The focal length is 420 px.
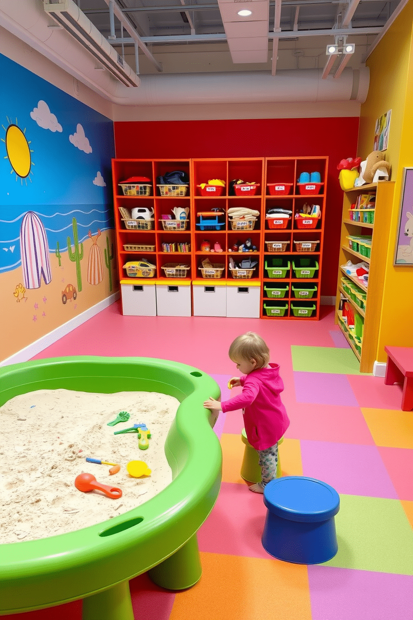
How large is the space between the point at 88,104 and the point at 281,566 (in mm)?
5859

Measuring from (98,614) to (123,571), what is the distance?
0.30m

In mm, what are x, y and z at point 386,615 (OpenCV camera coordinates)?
(716, 1217, 1668)

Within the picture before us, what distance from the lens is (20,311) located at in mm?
4316

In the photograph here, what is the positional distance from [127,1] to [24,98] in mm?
1721

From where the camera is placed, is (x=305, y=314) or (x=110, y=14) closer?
(x=110, y=14)

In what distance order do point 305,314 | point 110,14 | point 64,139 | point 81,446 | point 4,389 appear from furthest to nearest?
point 305,314, point 64,139, point 110,14, point 4,389, point 81,446

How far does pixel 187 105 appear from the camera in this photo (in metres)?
6.38

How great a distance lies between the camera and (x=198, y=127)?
21.1ft

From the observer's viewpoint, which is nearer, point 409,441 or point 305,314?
point 409,441

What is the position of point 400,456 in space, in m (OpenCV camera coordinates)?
(1.27, 0.96, 2.75)

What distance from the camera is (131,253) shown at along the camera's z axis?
266 inches

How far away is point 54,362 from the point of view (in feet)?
8.97

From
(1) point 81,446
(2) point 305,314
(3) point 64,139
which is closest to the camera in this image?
(1) point 81,446

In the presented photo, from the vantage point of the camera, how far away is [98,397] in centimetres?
267

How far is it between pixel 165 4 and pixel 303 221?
10.3 feet

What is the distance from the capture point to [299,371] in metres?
4.14

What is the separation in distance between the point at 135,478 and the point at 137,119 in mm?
6087

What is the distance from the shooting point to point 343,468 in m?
2.60

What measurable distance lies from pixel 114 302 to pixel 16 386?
4.48 meters

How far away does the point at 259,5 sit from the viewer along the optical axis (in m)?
3.58

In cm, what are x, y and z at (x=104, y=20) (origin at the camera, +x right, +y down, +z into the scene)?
(-127, -362, 524)
